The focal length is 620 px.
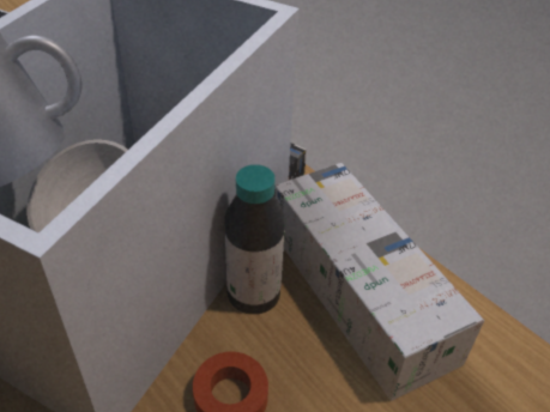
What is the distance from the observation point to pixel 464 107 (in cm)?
198.1

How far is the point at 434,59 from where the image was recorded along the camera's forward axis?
2172 mm

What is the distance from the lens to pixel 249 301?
1.783ft

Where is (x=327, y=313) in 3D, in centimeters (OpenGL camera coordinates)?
(4.7, -9.6, -56.2)

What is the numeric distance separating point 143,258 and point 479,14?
2.291 m

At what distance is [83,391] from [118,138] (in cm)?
32.2

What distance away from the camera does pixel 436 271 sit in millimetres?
515

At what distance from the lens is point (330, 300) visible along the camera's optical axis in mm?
549

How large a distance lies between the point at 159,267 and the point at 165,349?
97 mm

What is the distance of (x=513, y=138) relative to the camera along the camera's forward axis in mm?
1879

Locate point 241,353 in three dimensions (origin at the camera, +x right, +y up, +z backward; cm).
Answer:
(-2.7, -12.0, -50.8)

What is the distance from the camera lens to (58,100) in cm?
55.9

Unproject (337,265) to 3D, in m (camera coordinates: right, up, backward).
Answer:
(0.051, -0.049, -0.515)

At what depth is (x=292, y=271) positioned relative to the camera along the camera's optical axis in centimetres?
59.4

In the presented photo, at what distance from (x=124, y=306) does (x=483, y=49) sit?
6.832ft

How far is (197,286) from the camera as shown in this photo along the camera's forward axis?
0.520 metres
